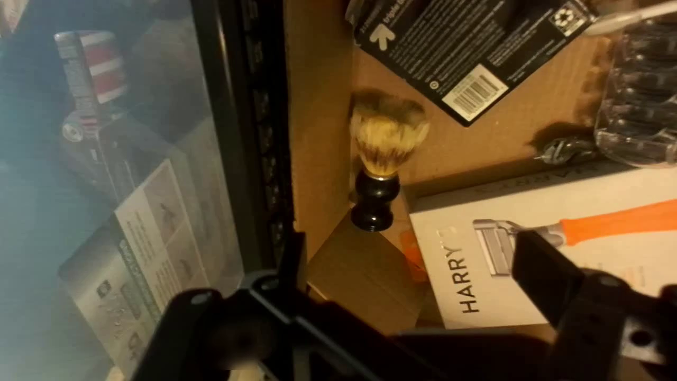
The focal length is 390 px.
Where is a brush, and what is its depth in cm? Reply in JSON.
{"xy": [389, 120], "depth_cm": 26.9}
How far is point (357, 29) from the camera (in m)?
0.251
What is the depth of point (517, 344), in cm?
9.2
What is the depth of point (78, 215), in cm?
19.1
